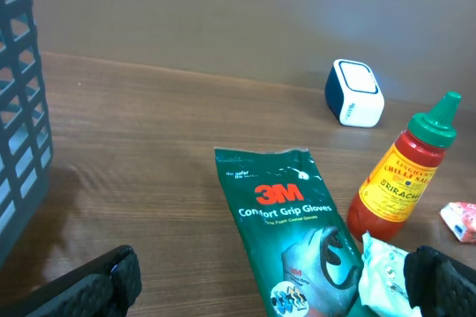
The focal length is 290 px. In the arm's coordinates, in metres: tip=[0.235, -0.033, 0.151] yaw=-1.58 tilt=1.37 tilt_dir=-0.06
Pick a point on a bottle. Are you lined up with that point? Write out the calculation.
Bottle: at (392, 188)
Where the gripper would land if lowered straight down: below the image
Error right in the image ~ 0.145 m
Error up in the image ~ 0.160 m
Image right, in the arm's axes = (cos(yaw), sin(yaw)) = (cos(-1.58), sin(-1.58)) = (-0.009, -1.000)
Image up, in the arm's axes = (-sin(yaw), cos(yaw)) = (1.000, -0.009)
Move = error right * image right + error up * image up = 0.145 * (-0.009, -1.000) + 0.160 * (1.000, -0.009) = (0.159, -0.146) m
New position = tip + move = (0.235, -0.033) + (0.159, -0.146) = (0.394, -0.179) m
Distance to move = sqrt(0.159**2 + (-0.146)**2) = 0.216 m
Lined up (within 0.02 m)? 0.216 >= 0.02, so no
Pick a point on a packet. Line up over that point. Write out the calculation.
Packet: at (300, 246)
Where the gripper would land if lowered straight down: below the image
Error right in the image ~ 0.059 m
Error up in the image ~ 0.116 m
Image right, in the arm's axes = (cos(yaw), sin(yaw)) = (cos(-1.58), sin(-1.58)) = (-0.009, -1.000)
Image up, in the arm's axes = (-sin(yaw), cos(yaw)) = (1.000, -0.009)
Move = error right * image right + error up * image up = 0.059 * (-0.009, -1.000) + 0.116 * (1.000, -0.009) = (0.115, -0.060) m
New position = tip + move = (0.235, -0.033) + (0.115, -0.060) = (0.350, -0.093) m
Distance to move = sqrt(0.115**2 + (-0.060)**2) = 0.130 m
Lined up to begin with (within 0.02 m)? 0.130 >= 0.02, so no
